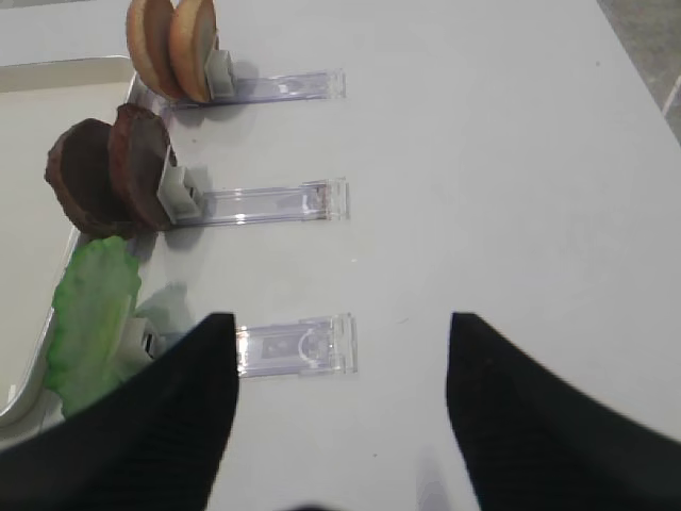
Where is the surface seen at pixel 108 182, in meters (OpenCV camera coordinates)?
(-0.154, -0.037, 0.341)

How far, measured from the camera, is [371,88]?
18.86 inches

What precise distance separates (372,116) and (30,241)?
285 millimetres

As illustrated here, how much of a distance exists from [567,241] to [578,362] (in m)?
0.093

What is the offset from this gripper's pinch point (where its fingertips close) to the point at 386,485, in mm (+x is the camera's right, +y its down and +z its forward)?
(23, 104, 152)

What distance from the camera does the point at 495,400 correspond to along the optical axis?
96mm

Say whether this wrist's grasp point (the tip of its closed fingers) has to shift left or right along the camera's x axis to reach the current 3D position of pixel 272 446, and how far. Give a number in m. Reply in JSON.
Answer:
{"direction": "left", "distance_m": 0.038}

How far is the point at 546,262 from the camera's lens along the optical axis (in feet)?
1.168

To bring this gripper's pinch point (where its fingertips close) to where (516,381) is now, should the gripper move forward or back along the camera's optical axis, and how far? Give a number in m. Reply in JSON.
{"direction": "back", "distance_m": 0.035}

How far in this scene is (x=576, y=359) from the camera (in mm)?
313

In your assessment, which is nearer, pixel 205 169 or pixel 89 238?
pixel 89 238

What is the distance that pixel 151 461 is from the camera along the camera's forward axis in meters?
0.073

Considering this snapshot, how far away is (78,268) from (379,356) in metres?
0.174

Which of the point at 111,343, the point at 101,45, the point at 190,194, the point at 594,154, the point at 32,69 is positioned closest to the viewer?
the point at 111,343

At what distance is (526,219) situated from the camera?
37.9 cm

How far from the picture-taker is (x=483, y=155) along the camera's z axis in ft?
1.379

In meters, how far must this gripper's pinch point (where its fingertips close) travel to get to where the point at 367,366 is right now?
0.197

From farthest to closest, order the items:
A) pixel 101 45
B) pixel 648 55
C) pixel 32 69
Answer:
pixel 648 55
pixel 101 45
pixel 32 69

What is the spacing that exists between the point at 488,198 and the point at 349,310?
0.466 ft

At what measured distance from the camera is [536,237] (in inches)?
14.53

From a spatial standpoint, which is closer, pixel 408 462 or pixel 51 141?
pixel 408 462

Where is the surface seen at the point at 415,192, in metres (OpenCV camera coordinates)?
(0.055, -0.036, 0.399)

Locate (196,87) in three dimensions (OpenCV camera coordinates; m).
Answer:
(-0.120, -0.124, 0.425)

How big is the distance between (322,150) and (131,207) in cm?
16.4

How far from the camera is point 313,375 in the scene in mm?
310

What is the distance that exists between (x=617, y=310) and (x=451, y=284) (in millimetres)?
104

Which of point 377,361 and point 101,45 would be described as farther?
point 101,45
